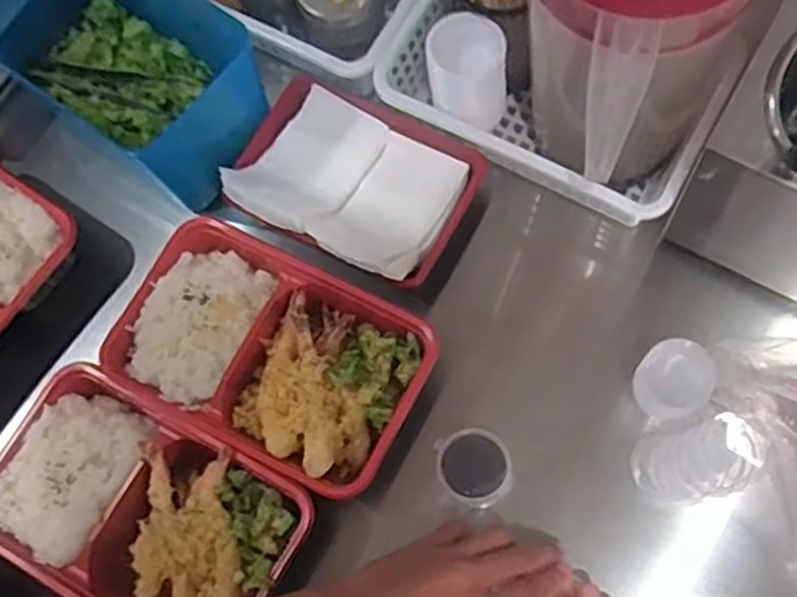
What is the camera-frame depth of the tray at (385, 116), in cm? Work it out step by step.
Edge pixels: (269, 110), (468, 238)
True size across the line of sight ≈ 18.3 cm
Size in pixels = √((468 − 269)² + (238 − 110)²) = 237 px
Focal length ≈ 780 px
Depth = focal length × true size ÷ size in pixels = 780 × 18.3 ÷ 237 = 60.2 cm
